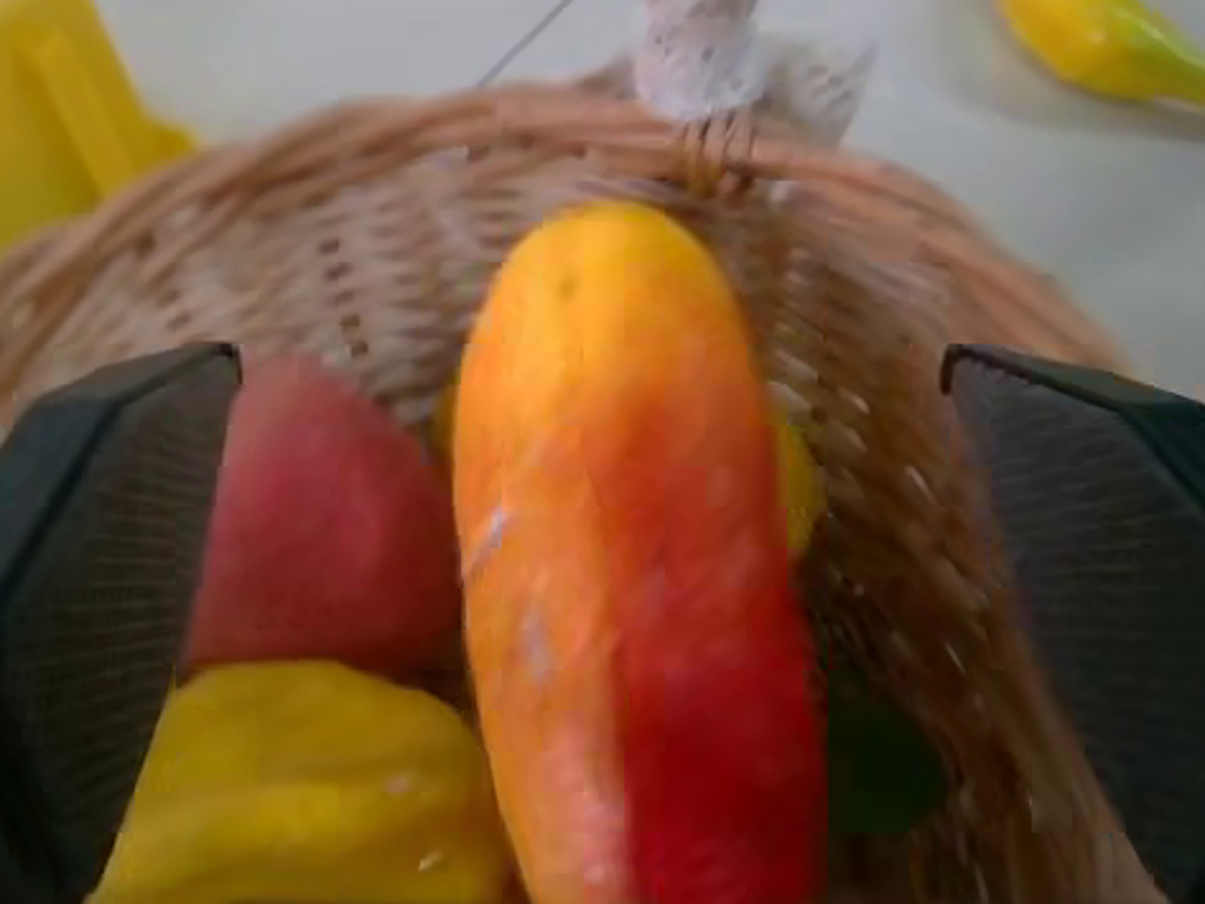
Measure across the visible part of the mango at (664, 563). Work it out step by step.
Physical size ≈ 4.6 cm
Edge pixels: (465, 590), (786, 547)
Size in pixels = √((786 - 465)² + (590 - 547)²) = 324 px
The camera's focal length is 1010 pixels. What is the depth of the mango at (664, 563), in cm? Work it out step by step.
Depth = focal length × physical size / size in pixels = 1010 × 4.6 / 324 = 14.3 cm
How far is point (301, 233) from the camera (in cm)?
20.1
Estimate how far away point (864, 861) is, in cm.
17.1
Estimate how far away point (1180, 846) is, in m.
0.065
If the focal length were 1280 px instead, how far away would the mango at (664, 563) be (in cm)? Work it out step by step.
Depth = focal length × physical size / size in pixels = 1280 × 4.6 / 324 = 18.2 cm
